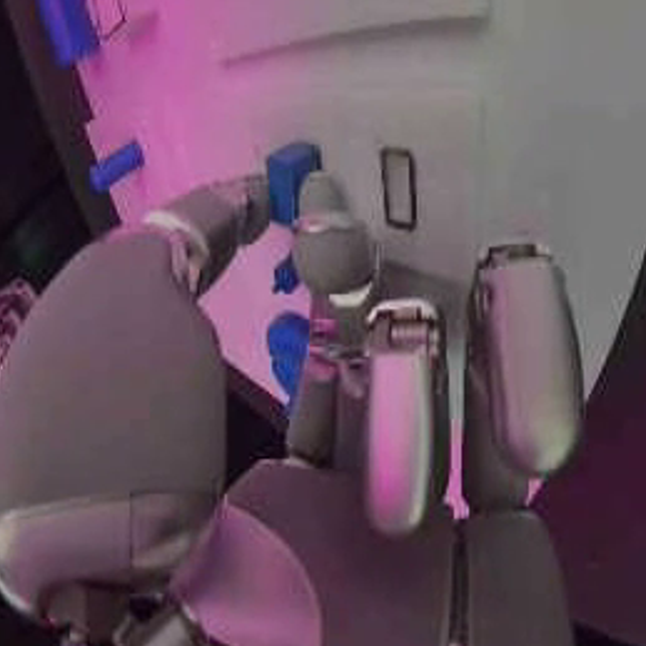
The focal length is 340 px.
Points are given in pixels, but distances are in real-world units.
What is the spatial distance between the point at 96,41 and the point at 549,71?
10.18 inches

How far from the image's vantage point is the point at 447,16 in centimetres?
6.6

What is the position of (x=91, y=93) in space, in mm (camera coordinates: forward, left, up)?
(219, 199, 157)

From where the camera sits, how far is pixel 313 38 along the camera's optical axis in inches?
3.72

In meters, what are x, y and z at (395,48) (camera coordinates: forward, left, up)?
(0.083, -0.023, 0.062)

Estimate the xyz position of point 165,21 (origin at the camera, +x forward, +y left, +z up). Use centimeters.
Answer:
(12.5, 7.4, 11.7)

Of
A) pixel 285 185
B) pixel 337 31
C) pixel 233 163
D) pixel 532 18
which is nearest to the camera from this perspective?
pixel 532 18

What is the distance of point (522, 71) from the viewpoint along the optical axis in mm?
68

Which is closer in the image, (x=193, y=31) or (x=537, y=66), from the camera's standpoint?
(x=537, y=66)

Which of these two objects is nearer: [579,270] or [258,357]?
[579,270]

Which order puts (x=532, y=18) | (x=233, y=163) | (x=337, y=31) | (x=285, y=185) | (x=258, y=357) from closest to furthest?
(x=532, y=18) < (x=337, y=31) < (x=285, y=185) < (x=233, y=163) < (x=258, y=357)

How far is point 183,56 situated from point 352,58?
94 millimetres

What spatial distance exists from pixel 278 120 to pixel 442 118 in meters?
0.065

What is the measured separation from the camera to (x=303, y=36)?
0.297 feet

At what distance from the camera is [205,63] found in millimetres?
126

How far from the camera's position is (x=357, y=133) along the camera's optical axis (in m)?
0.102

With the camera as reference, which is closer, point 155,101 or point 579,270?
point 579,270

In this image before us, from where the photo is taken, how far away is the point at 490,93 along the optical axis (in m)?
0.076

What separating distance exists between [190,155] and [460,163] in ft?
0.469

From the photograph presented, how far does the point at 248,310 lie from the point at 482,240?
0.174 metres

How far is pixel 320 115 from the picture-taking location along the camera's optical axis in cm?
10.7

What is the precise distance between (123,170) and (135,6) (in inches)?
3.55

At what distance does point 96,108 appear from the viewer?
0.739 feet
